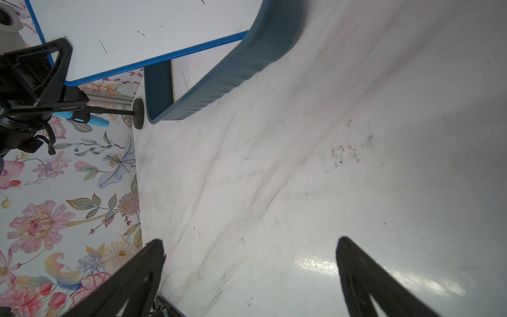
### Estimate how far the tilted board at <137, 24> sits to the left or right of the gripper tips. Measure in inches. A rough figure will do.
Left: 5 in

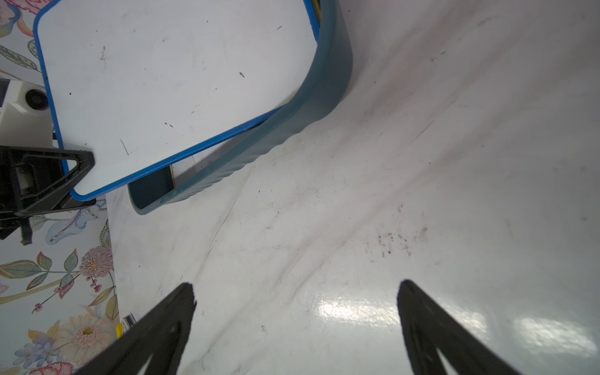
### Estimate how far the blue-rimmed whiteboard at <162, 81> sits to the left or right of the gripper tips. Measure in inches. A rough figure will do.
Left: 5 in

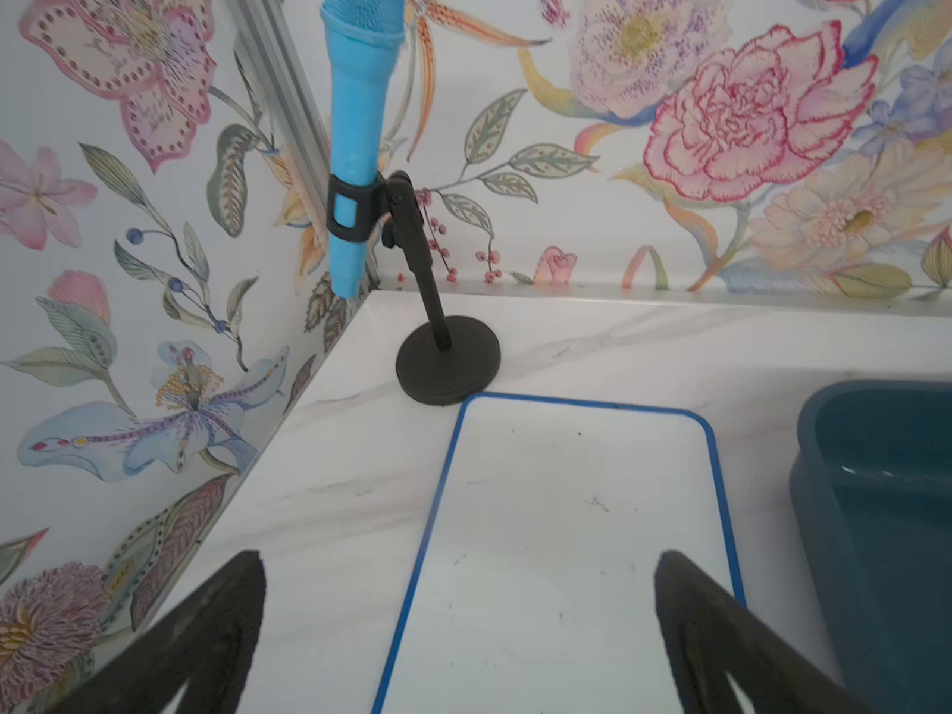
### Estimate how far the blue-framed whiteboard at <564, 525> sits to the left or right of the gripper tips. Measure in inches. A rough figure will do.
Right: 3 in

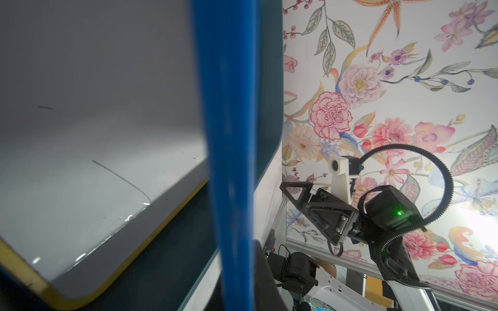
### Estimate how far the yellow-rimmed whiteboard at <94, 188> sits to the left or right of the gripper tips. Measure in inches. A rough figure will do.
Left: 4 in

